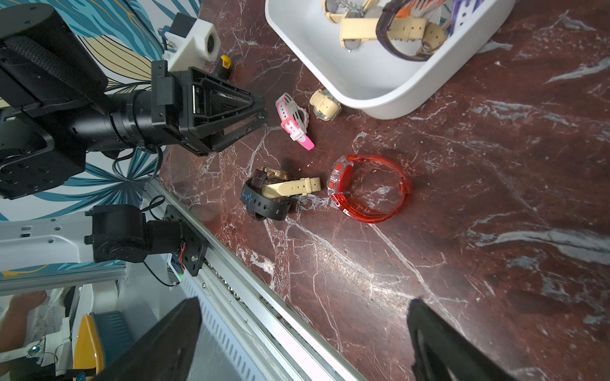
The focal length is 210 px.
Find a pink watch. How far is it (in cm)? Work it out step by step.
Location: (295, 126)
Edge pixels: (278, 99), (312, 142)
Apparent span = √((312 − 278)² + (142 − 99)²) = 55 px
Actual span ≈ 7.0 cm
Depth = focal length × actual span / apparent span = 210 × 7.0 / 55 = 26.7 cm
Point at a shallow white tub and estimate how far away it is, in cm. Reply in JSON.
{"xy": [384, 85], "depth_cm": 23.0}
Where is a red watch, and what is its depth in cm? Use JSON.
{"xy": [342, 173], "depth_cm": 21.7}
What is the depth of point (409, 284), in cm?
19.7
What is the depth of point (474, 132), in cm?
18.1
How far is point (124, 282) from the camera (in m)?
0.667
